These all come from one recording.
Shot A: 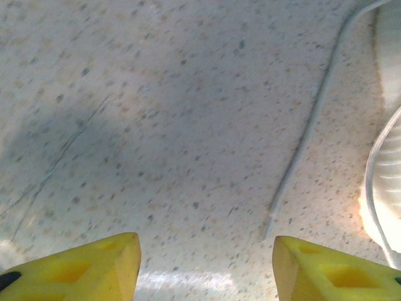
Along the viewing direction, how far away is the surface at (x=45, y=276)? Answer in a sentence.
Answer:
It's about 64 mm away.
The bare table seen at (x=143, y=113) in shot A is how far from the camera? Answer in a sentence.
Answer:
It's 148 mm away.
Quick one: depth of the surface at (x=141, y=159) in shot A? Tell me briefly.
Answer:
Roughly 148 mm from the viewpoint.
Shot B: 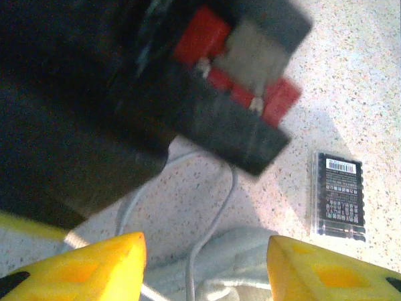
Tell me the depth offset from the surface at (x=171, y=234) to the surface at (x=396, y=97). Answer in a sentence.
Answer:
The gap is 98 mm.
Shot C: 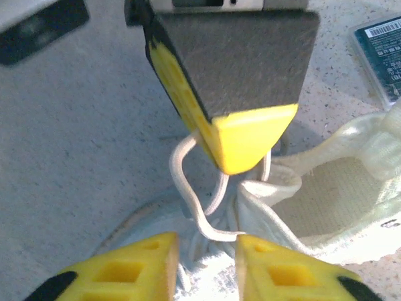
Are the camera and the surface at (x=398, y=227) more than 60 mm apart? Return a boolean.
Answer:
True
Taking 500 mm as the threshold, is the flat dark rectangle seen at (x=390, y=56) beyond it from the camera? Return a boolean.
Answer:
False
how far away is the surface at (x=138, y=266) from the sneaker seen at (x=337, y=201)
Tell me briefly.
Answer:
166 mm
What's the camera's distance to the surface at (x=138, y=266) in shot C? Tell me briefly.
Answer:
Approximately 70 mm.
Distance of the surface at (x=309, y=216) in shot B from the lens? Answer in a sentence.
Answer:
I'd say 254 mm.
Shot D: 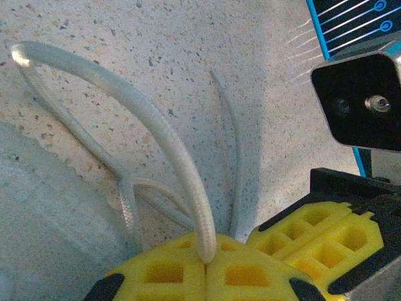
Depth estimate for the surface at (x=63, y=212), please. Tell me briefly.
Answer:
Somewhere near 104 mm.
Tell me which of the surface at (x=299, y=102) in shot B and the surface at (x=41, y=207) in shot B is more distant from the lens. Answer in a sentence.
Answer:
The surface at (x=299, y=102) in shot B is more distant.
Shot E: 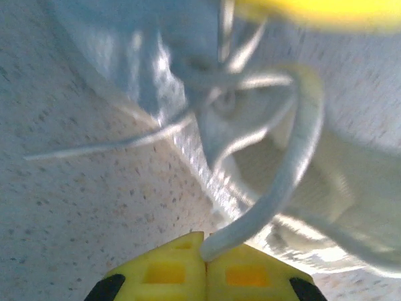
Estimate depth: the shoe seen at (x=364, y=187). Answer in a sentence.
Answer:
The camera is 170 mm from the shoe seen at (x=364, y=187).
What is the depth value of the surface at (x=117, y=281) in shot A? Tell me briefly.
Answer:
Estimated at 72 mm.
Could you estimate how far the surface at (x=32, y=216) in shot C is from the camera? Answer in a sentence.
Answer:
I'd estimate 272 mm.
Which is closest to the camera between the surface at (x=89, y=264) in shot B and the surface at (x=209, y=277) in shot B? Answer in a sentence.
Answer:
The closer one is the surface at (x=89, y=264) in shot B.
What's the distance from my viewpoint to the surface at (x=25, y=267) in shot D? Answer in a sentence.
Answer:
It's about 91 mm away.
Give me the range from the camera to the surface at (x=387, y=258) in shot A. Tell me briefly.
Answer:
Maybe 220 mm.
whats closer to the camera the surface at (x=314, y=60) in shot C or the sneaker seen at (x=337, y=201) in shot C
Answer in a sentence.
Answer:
The nearer one is the sneaker seen at (x=337, y=201) in shot C.
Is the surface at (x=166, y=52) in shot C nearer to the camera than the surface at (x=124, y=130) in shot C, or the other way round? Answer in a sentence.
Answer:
I'd say the surface at (x=166, y=52) in shot C.
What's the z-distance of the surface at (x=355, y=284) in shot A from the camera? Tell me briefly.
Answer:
About 67 mm from the camera.
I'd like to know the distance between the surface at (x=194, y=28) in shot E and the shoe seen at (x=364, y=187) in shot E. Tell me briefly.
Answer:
Looks like 157 mm.
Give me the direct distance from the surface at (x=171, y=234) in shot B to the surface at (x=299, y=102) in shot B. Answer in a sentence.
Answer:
I get 198 mm.
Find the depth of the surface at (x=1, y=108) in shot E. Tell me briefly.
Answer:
Maybe 161 mm.
